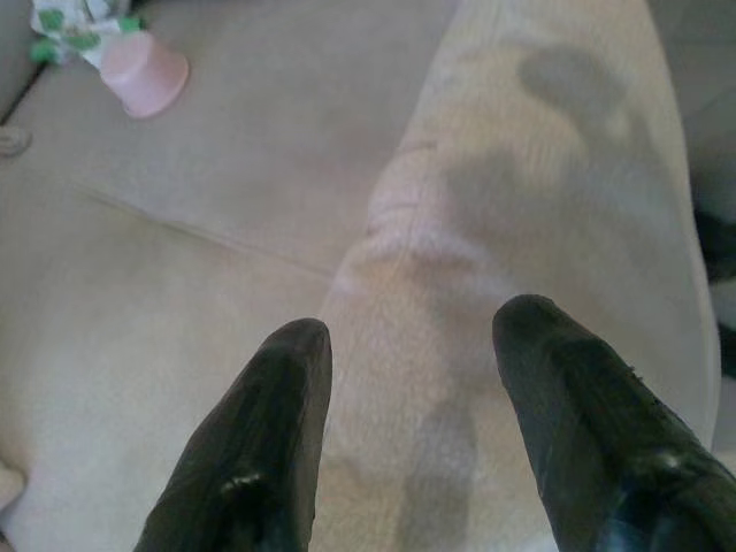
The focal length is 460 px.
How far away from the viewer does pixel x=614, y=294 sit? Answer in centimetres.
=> 16
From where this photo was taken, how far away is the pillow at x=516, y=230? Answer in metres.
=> 0.15
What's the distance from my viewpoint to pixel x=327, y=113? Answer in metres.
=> 0.38
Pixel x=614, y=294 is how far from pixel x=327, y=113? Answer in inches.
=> 11
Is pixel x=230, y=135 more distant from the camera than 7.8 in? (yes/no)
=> yes
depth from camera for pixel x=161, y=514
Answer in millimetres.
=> 58
